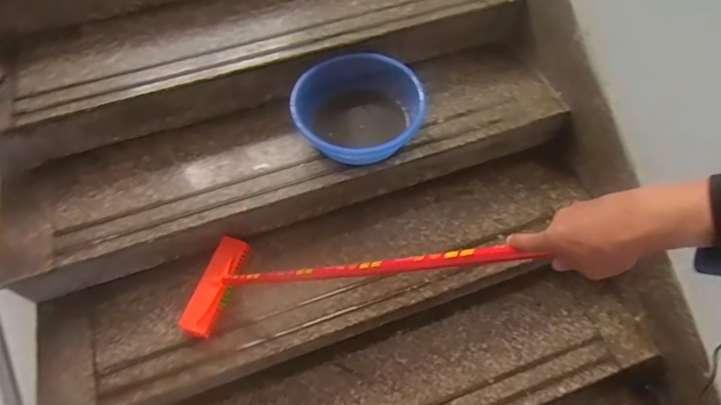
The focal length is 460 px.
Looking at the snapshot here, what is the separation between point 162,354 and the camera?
3.284ft

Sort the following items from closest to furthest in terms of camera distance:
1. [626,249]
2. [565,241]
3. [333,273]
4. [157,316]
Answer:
[626,249] → [565,241] → [333,273] → [157,316]

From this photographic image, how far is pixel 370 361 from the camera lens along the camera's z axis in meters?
1.154

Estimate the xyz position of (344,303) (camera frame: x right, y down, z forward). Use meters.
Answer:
(-0.038, 0.240, 1.086)

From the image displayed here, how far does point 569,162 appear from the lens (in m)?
1.217

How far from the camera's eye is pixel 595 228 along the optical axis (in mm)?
452

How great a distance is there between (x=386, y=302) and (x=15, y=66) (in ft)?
3.307

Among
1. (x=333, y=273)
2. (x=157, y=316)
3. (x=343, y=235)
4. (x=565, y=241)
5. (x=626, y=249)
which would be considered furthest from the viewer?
(x=343, y=235)

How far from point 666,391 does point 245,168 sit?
121.7 cm

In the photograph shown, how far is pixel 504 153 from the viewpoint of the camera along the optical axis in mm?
1235

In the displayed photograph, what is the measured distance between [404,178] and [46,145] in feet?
2.788

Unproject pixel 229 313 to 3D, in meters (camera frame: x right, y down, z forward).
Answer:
(-0.307, 0.259, 1.071)

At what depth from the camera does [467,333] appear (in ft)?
3.869

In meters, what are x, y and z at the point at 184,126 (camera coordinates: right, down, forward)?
(-0.438, -0.190, 1.144)

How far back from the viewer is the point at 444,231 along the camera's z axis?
1.169m

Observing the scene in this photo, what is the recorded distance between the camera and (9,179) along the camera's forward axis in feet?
3.493

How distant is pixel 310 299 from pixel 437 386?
375 mm

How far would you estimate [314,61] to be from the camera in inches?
44.83

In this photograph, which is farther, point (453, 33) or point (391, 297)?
point (453, 33)

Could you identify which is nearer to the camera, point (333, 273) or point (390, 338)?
point (333, 273)

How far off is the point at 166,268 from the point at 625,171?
111.4 centimetres

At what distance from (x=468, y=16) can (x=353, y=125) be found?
1.299ft
